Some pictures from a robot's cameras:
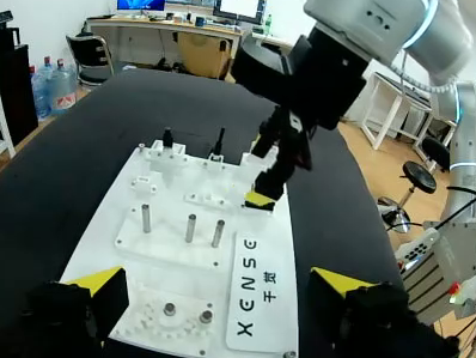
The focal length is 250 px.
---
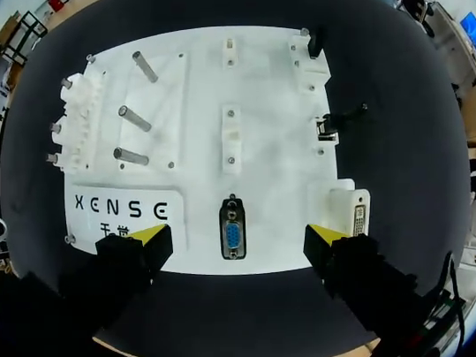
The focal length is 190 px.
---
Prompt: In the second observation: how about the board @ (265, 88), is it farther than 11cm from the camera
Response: yes

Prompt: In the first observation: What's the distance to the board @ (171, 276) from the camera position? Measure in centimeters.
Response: approximately 24.1cm

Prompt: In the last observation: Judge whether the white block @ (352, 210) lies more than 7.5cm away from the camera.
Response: yes

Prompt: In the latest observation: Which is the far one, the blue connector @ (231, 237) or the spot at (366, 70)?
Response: the spot at (366, 70)

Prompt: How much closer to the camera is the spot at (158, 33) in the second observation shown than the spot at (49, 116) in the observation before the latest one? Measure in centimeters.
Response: 136.9cm

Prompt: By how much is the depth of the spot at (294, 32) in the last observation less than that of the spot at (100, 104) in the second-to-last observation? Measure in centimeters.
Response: 35.8cm

